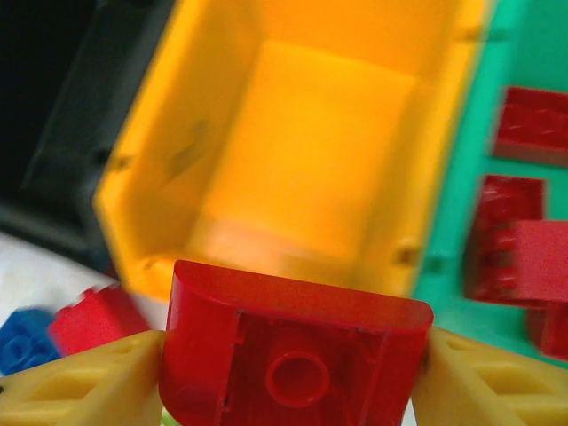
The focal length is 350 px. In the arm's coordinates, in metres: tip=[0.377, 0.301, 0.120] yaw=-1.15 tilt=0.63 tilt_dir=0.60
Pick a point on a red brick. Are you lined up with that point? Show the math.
Red brick: pixel (293, 351)
Spot straight below the gripper: (286, 348)
Offset right in the image ~ 0.005 m
Offset up in the image ~ 0.003 m
Image right, in the arm's axes = (cos(yaw), sin(yaw)) = (cos(-1.15), sin(-1.15)) = (0.408, -0.913)
Image up, in the arm's axes = (-sin(yaw), cos(yaw)) = (0.913, 0.408)
Move = offset right * image right + offset up * image up = 0.005 * (0.408, -0.913) + 0.003 * (0.913, 0.408) = (0.005, -0.003) m
Target = tip + move = (0.377, 0.301) + (0.005, -0.003) = (0.382, 0.298) m
Distance to move = sqrt(0.005**2 + (-0.003)**2) = 0.006 m
Lined up (within 0.02 m)? 0.006 < 0.02, so yes
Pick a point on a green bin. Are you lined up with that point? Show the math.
Green bin: pixel (532, 35)
Spot straight below the gripper: (286, 348)
Offset right in the image ~ 0.102 m
Offset up in the image ~ 0.121 m
Image right, in the arm's axes = (cos(yaw), sin(yaw)) = (cos(-1.15), sin(-1.15)) = (0.408, -0.913)
Image up, in the arm's axes = (-sin(yaw), cos(yaw)) = (0.913, 0.408)
Move = offset right * image right + offset up * image up = 0.102 * (0.408, -0.913) + 0.121 * (0.913, 0.408) = (0.152, -0.044) m
Target = tip + move = (0.377, 0.301) + (0.152, -0.044) = (0.529, 0.257) m
Distance to move = sqrt(0.152**2 + (-0.044)**2) = 0.158 m
Lined up (within 0.02 m)? 0.158 >= 0.02, so no
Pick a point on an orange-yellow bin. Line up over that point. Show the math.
Orange-yellow bin: pixel (133, 169)
Spot straight below the gripper: (286, 348)
Offset right in the image ~ -0.064 m
Offset up in the image ~ 0.061 m
Image right, in the arm's axes = (cos(yaw), sin(yaw)) = (cos(-1.15), sin(-1.15)) = (0.408, -0.913)
Image up, in the arm's axes = (-sin(yaw), cos(yaw)) = (0.913, 0.408)
Move = offset right * image right + offset up * image up = -0.064 * (0.408, -0.913) + 0.061 * (0.913, 0.408) = (0.030, 0.083) m
Target = tip + move = (0.377, 0.301) + (0.030, 0.083) = (0.407, 0.384) m
Distance to move = sqrt(0.030**2 + 0.083**2) = 0.088 m
Lined up already (within 0.02 m)? 0.088 >= 0.02, so no
